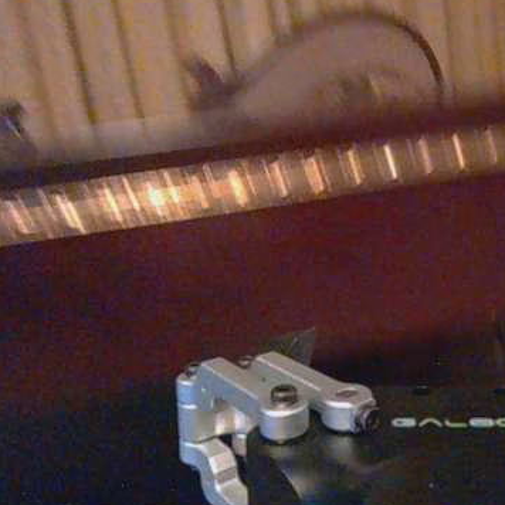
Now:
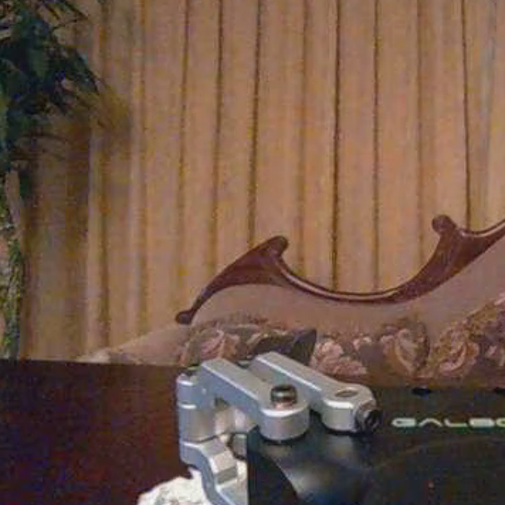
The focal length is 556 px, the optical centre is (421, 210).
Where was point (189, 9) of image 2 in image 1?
out of view
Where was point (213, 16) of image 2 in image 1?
out of view
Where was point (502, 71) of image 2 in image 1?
out of view
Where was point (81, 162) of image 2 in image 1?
out of view
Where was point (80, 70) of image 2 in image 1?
out of view
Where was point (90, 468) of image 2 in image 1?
out of view
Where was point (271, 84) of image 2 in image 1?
out of view
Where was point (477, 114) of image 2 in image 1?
out of view
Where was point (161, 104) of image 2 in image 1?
out of view
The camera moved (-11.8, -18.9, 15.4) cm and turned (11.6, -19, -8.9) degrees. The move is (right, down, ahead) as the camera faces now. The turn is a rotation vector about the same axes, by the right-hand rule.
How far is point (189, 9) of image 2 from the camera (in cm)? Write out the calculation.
In image 1: out of view, so can't triangulate
Depth ≈ 243.9 cm
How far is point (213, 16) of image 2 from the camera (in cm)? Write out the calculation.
In image 1: out of view, so can't triangulate
Depth ≈ 242.8 cm
